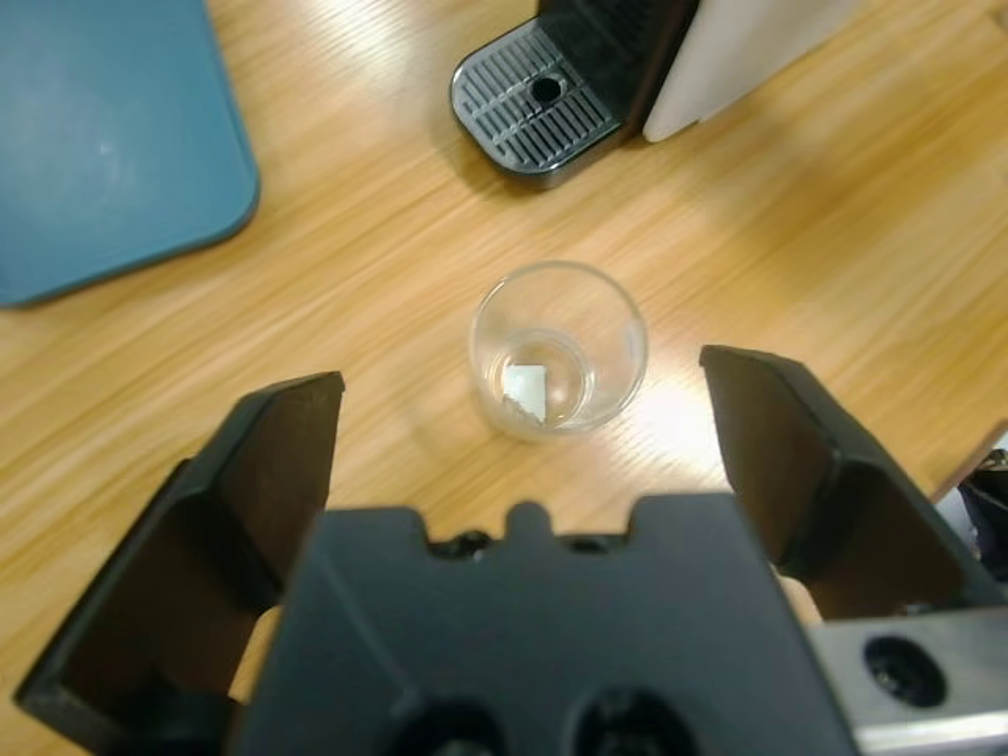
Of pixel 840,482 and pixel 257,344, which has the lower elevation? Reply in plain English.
Of pixel 840,482 and pixel 257,344, pixel 257,344 is lower.
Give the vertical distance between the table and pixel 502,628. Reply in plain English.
Measured up from the table, pixel 502,628 is at 0.210 m.
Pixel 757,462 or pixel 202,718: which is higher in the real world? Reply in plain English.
The one that's higher is pixel 202,718.
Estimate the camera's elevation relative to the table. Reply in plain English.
The lens's height over the table is 0.258 m.
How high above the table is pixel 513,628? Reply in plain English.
Measured up from the table, pixel 513,628 is at 0.211 m.
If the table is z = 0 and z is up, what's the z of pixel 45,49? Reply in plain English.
Relative to the table, the height of pixel 45,49 is 0.000 m.
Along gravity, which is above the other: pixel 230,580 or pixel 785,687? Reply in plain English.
Of pixel 230,580 and pixel 785,687, pixel 785,687 is higher.
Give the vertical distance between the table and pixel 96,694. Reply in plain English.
Pixel 96,694 is 0.198 m above the table.
